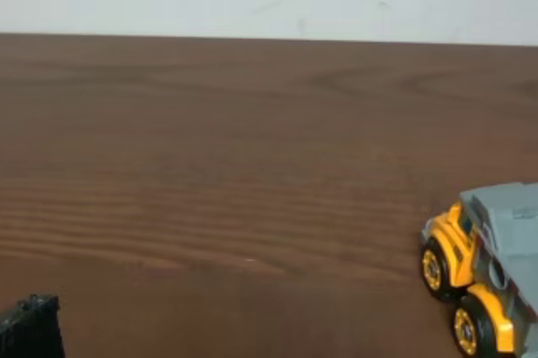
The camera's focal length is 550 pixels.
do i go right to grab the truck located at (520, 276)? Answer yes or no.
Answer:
Yes
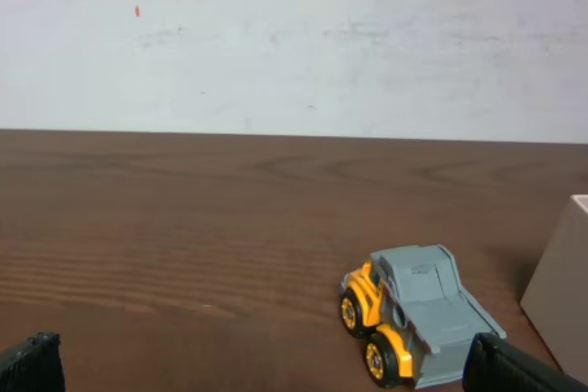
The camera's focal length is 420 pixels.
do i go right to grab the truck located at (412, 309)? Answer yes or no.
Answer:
Yes
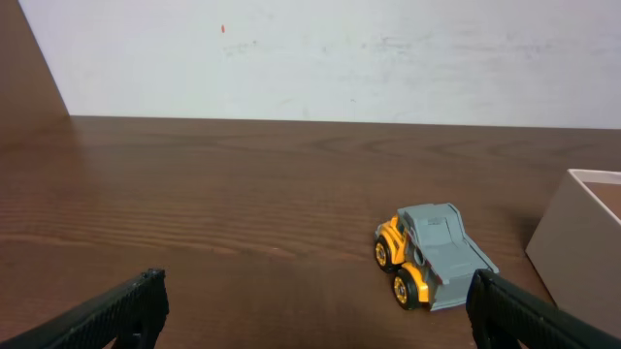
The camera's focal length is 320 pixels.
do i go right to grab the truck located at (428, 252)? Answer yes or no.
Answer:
Yes
